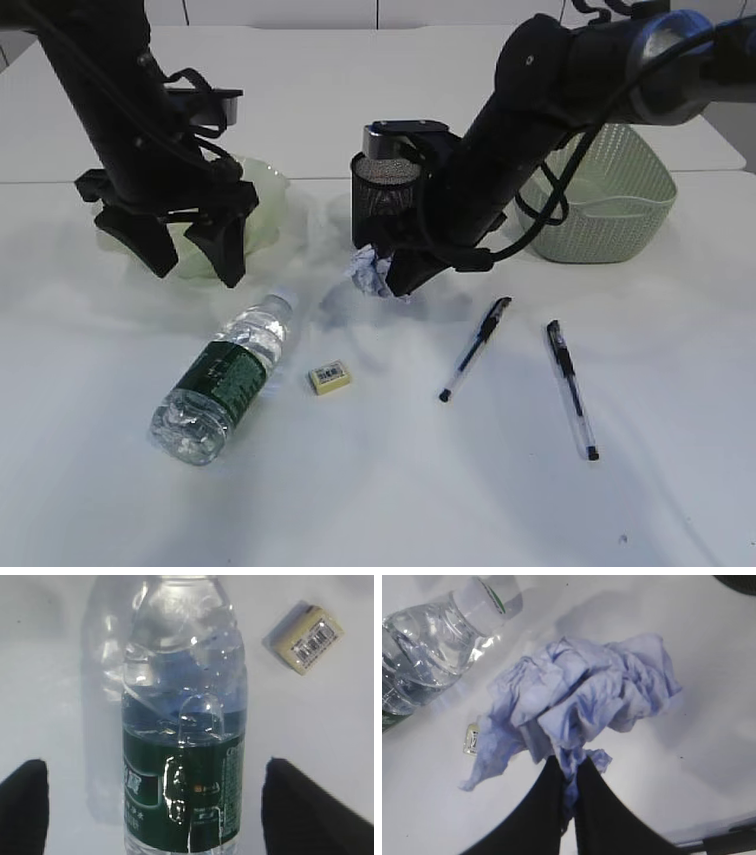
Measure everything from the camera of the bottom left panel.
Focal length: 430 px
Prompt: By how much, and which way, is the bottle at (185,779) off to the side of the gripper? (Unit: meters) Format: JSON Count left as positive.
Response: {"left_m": -0.013}

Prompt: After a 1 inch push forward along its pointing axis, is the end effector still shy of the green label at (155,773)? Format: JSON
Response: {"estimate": true}

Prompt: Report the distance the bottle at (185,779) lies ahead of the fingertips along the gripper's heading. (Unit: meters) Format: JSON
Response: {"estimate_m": 0.058}

